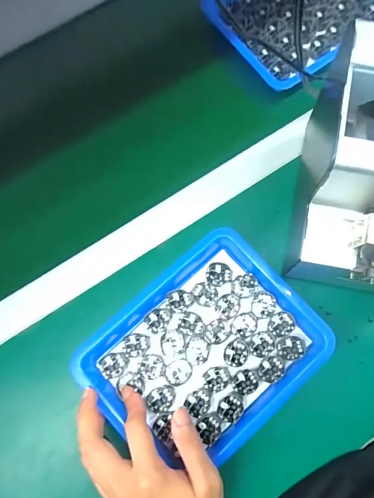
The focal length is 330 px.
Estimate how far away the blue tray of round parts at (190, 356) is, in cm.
33.8
